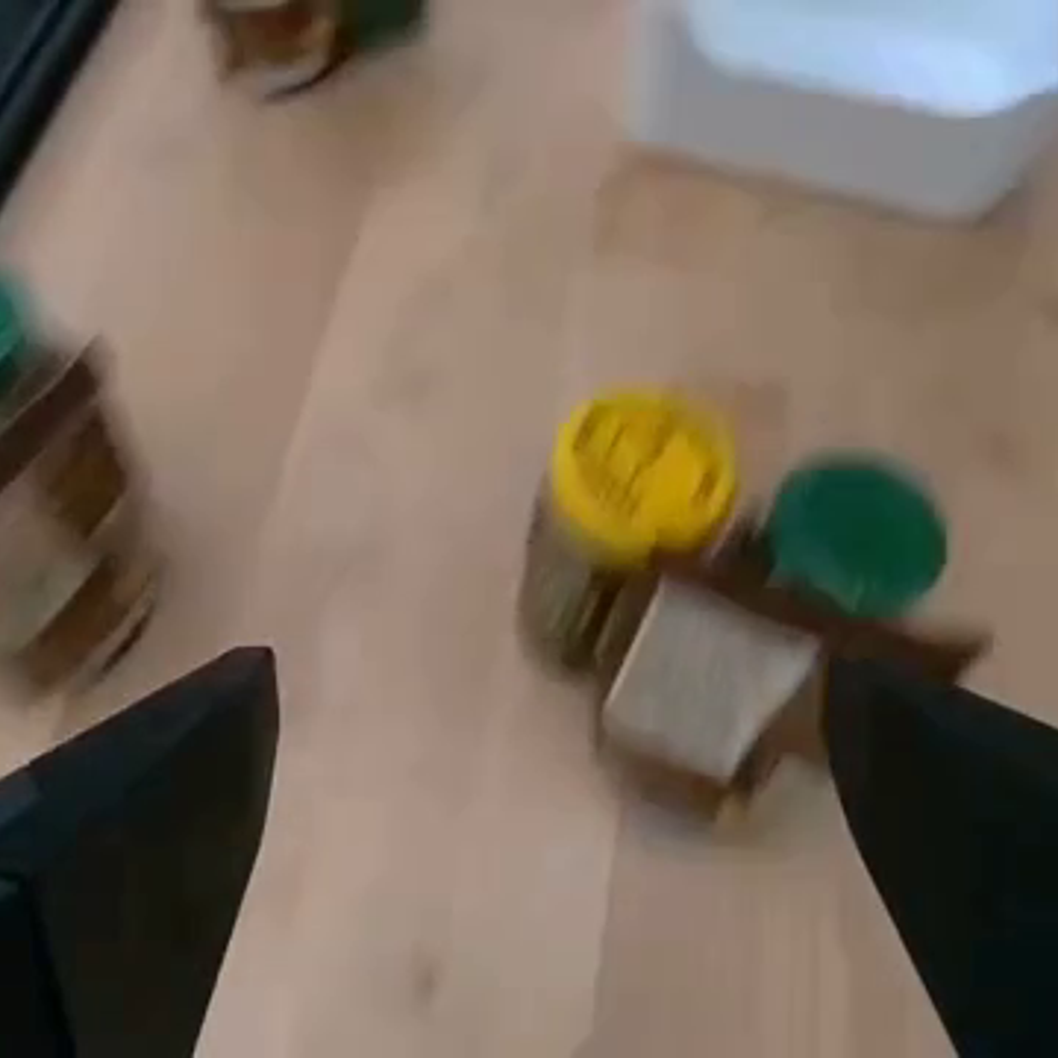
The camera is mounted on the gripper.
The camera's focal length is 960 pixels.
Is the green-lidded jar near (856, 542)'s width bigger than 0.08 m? Nope.
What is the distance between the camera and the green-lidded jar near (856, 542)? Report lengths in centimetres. 23.4 cm.
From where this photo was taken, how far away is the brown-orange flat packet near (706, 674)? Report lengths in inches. 8.9 in.
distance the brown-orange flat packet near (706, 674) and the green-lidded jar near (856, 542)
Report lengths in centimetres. 5.1 cm.
